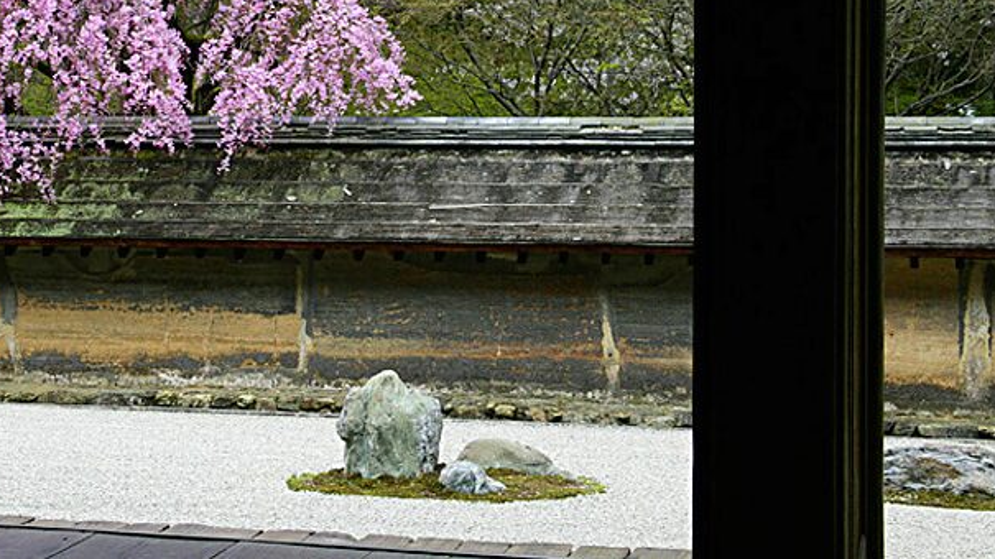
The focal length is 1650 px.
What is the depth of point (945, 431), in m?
8.69
